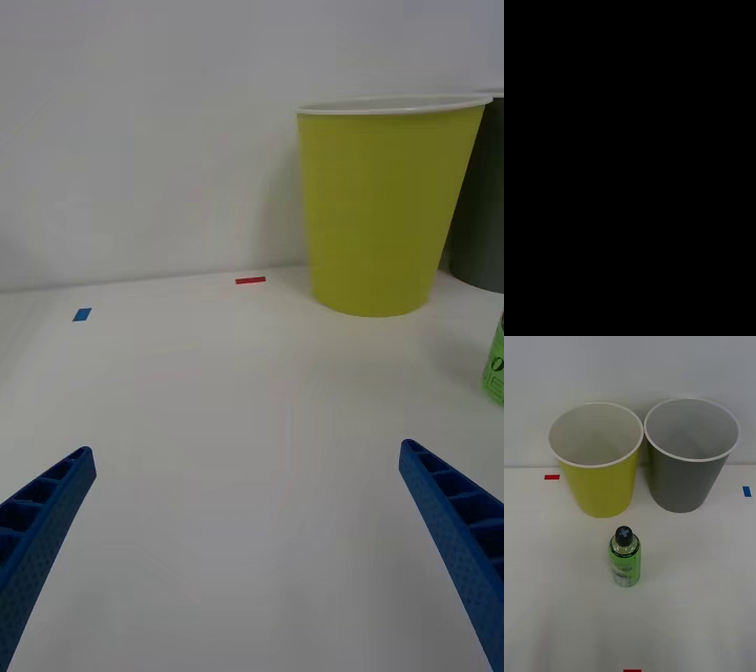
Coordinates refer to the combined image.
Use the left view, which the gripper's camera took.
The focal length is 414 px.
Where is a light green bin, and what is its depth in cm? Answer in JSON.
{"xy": [379, 205], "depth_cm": 42.7}
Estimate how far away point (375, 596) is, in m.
0.23
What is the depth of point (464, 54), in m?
0.53
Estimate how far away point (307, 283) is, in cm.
60.9
